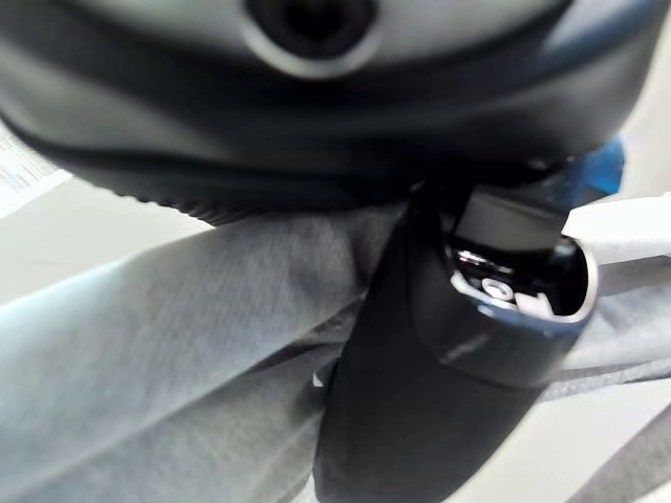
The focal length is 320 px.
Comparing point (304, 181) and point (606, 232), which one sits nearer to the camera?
point (304, 181)

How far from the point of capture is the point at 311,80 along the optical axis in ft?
0.165

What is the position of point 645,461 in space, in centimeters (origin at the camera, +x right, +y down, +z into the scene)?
(15.1, 10.2, 16.0)

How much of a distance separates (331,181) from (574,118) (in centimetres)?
4.8

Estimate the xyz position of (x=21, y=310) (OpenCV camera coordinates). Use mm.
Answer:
(-74, 11, 70)

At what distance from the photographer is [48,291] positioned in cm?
7.4

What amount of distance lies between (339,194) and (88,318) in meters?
0.061

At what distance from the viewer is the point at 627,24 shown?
4.5 centimetres

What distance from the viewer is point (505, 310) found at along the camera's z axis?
0.198ft

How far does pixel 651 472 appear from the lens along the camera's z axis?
15.4cm

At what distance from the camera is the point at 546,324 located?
61mm

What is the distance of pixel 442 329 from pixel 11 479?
8.8 centimetres

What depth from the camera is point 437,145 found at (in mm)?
61

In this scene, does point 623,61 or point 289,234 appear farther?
point 289,234

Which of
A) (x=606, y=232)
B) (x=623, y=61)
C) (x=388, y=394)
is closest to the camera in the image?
(x=623, y=61)

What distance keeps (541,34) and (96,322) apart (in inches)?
3.82

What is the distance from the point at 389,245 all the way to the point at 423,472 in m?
0.056

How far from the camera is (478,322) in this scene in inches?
2.40

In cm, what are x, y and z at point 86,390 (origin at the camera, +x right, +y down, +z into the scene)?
(-5.4, 2.6, 6.5)

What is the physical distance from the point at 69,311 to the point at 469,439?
9.4 cm

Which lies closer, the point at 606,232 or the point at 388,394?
the point at 388,394

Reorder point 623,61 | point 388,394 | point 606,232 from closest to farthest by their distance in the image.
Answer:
point 623,61
point 388,394
point 606,232

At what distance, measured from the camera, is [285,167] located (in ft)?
0.204
